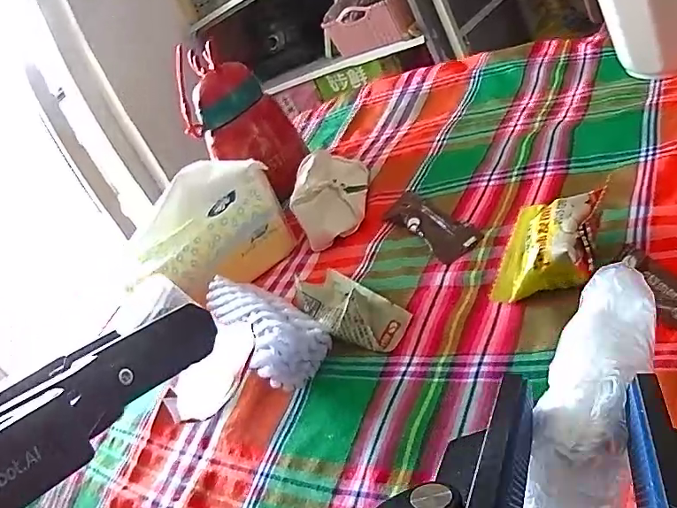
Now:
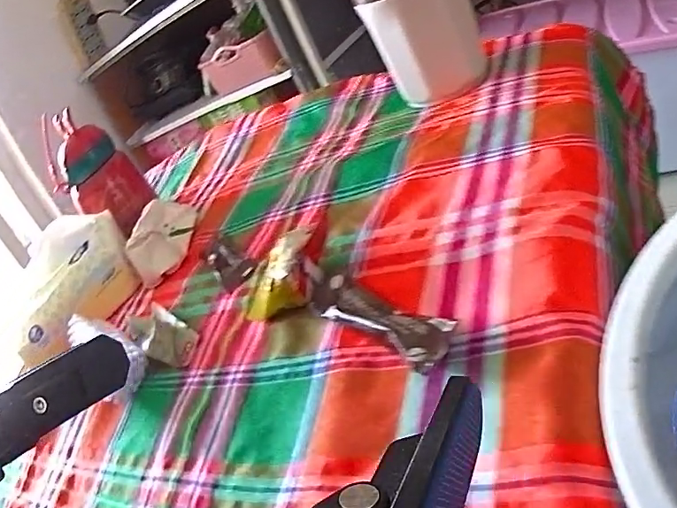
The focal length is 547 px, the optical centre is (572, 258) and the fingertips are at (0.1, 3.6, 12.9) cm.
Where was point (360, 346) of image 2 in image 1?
[673, 342]
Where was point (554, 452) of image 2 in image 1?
out of view
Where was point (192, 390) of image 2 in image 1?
[409, 382]
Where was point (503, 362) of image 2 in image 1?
out of view
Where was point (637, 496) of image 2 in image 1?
out of view
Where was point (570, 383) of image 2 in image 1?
out of view
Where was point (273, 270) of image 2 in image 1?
[543, 243]
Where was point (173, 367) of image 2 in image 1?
[370, 351]
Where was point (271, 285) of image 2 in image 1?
[535, 261]
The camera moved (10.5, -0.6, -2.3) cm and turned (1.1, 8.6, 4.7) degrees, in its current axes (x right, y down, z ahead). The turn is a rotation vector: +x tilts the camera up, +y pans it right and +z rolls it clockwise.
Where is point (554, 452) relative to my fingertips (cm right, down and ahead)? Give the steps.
Same point in image 1: out of view, so can't triangulate
Depth by eye ≈ 17.3 cm
Right of the camera ≈ -0.6 cm
Down from the camera ≈ 6.4 cm
Offset = (right, down, depth) − fingertips = (-0.6, 6.4, 17.3) − (0.1, 3.6, 12.9) = (-0.7, 2.8, 4.4) cm
Would the fingertips close on that exact spot? no
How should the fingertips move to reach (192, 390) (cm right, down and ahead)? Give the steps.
Same point in image 1: (409, 382)
Lens distortion: too large to triangulate
Depth by eye ≈ 23.5 cm
Right of the camera ≈ -20.4 cm
Down from the camera ≈ 7.1 cm
Offset = (right, down, depth) − fingertips = (-20.4, 7.1, 23.5) − (0.1, 3.6, 12.9) = (-20.5, 3.5, 10.6) cm
Would the fingertips close on that exact spot? no
